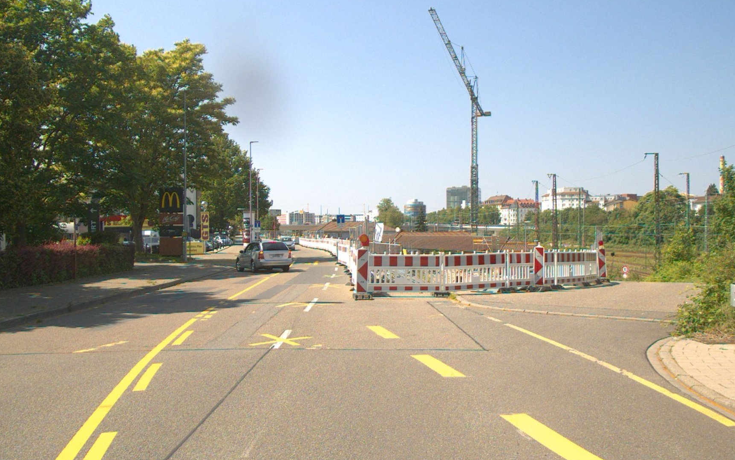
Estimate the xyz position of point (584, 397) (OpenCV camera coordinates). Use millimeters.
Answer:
(2033, 1491, 6424)

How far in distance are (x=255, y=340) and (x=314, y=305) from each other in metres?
5.06

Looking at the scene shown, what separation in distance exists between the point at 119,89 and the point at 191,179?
13122 millimetres

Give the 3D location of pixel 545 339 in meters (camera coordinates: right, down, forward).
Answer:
(2.65, 1.55, 10.21)

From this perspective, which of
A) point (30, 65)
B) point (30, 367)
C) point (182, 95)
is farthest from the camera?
point (182, 95)

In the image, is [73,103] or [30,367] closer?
[30,367]

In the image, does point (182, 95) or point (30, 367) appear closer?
point (30, 367)

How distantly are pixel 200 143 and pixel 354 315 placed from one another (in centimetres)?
3356

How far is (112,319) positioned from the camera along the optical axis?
526 inches

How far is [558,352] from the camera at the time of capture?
8.85 meters

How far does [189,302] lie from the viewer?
1687cm

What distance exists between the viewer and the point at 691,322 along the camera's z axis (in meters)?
10.3

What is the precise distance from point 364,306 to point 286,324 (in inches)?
139

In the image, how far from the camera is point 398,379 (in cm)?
723

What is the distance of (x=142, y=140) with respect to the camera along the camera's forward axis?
1716 inches

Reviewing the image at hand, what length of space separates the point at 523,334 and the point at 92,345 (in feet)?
21.0

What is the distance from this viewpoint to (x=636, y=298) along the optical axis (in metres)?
16.3

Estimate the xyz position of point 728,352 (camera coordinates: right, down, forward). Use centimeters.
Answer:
(450, 145, 851)

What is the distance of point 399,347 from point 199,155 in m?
36.9

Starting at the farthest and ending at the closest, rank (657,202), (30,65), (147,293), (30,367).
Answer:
(657,202) → (147,293) → (30,65) → (30,367)

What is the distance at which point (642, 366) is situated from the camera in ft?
26.0

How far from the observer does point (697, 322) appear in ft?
33.7

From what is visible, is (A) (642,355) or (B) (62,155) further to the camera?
(B) (62,155)
